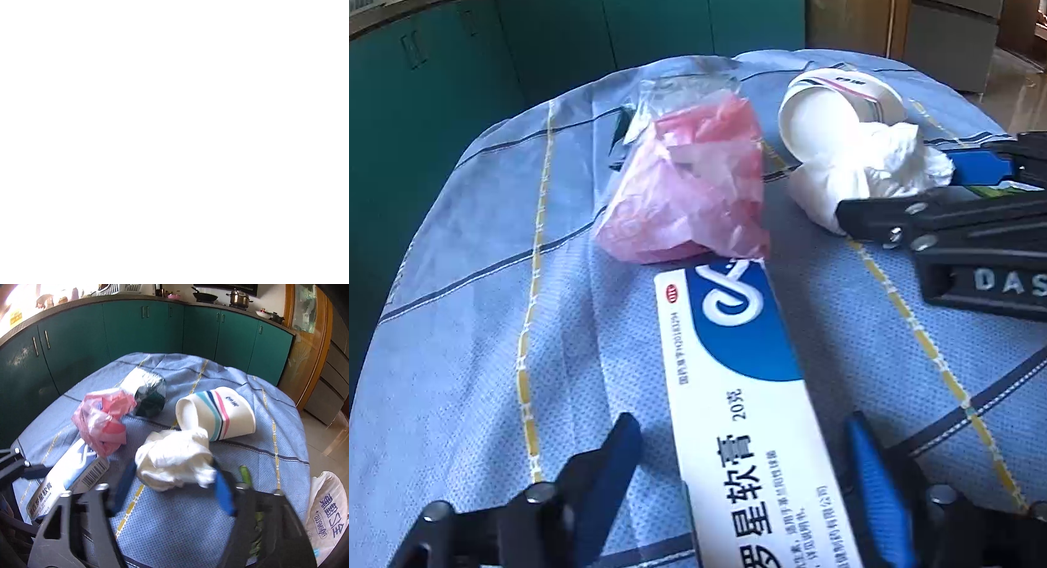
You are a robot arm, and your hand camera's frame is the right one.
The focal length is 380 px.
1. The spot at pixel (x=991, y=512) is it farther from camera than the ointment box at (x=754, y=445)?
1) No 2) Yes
1
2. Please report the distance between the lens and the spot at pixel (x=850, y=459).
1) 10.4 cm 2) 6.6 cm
1
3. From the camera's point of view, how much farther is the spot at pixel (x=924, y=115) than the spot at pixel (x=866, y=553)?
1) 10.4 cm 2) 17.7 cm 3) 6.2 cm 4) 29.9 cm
2
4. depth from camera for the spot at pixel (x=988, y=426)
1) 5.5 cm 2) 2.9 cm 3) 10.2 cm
3
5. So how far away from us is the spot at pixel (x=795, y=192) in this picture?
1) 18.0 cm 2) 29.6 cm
1
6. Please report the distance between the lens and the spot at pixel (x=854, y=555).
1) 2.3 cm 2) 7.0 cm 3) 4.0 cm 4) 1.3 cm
2
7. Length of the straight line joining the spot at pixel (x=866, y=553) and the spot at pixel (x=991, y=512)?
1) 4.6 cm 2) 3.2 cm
1
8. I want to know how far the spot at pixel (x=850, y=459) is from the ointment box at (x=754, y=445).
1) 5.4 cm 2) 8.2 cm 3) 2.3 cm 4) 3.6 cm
4
